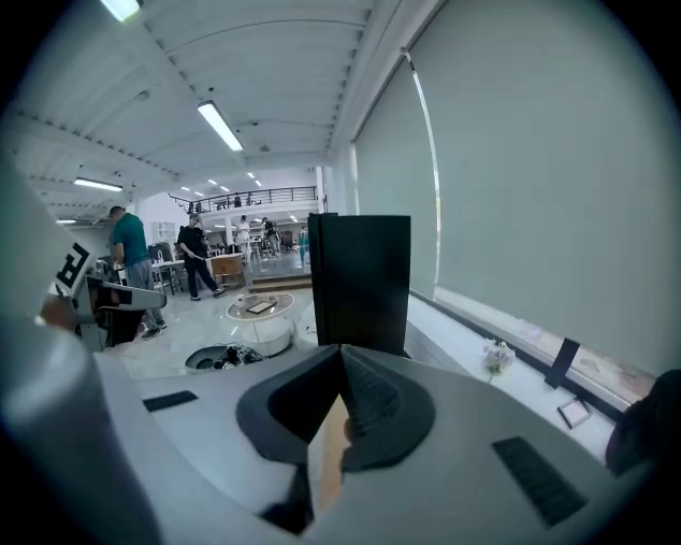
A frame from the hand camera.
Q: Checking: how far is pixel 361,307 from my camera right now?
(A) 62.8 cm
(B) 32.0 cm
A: A
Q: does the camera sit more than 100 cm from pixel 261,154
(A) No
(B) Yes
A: B
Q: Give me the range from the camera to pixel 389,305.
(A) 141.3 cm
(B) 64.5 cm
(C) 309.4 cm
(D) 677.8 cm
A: B
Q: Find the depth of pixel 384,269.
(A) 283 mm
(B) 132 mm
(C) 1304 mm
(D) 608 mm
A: D
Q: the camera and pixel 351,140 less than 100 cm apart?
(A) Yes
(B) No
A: B
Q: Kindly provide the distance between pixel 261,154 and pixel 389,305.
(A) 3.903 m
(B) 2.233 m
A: A
